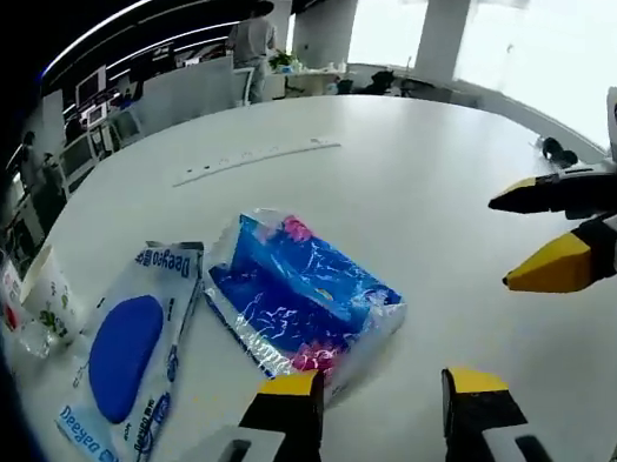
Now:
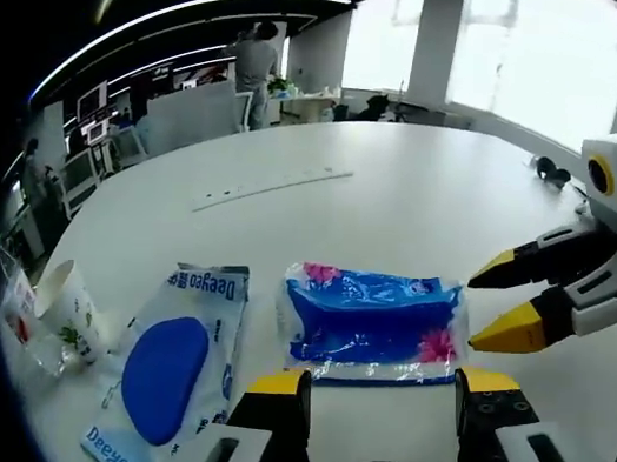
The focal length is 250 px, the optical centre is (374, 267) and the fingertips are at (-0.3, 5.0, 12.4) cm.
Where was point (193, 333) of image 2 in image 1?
[150, 311]
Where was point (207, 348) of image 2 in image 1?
[161, 327]
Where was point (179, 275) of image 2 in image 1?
[145, 253]
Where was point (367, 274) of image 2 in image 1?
[331, 249]
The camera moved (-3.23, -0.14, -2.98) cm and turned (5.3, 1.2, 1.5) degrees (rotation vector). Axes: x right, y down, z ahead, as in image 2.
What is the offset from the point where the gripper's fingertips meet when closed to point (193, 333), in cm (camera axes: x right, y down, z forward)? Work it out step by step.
Match in image 1: (150, 311)
Lens distortion: too large to triangulate
Depth: about 15.5 cm
Right of the camera: about -14.4 cm
Down from the camera: about 5.2 cm
From the fingertips = (right, down, depth) - fingertips = (-14.4, 5.2, 15.5) - (-0.3, 5.0, 12.4) = (-14.1, 0.2, 3.1) cm
Between the fingers? no
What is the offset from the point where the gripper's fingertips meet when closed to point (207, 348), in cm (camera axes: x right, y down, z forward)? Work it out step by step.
Match in image 1: (161, 327)
Lens distortion: too large to triangulate
Depth: about 15.4 cm
Right of the camera: about -12.9 cm
Down from the camera: about 6.3 cm
From the fingertips = (right, down, depth) - fingertips = (-12.9, 6.3, 15.4) - (-0.3, 5.0, 12.4) = (-12.6, 1.3, 3.0) cm
Between the fingers? no
